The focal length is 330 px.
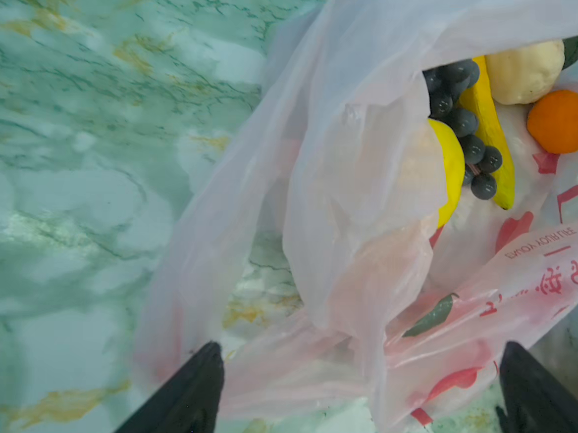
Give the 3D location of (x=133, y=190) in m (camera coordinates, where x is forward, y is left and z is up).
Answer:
(0.174, 0.070, 0.013)

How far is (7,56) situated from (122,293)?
0.350ft

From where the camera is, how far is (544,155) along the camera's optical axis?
269mm

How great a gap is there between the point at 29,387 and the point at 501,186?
0.907 ft

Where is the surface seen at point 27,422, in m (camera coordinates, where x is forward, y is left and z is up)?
(0.161, 0.095, -0.071)

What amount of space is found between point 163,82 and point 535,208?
1.014 ft

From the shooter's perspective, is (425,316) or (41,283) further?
(425,316)

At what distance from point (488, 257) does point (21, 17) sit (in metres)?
0.310

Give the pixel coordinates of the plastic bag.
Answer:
[377, 47]

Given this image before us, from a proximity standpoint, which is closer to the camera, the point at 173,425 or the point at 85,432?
the point at 173,425

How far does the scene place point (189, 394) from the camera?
0.293 feet

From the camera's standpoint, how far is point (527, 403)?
7.7 centimetres

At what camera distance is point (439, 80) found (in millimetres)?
189

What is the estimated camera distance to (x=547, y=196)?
10.50 inches

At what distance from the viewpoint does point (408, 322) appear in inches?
7.43

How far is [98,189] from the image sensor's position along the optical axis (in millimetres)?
170

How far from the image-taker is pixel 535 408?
7.3 cm
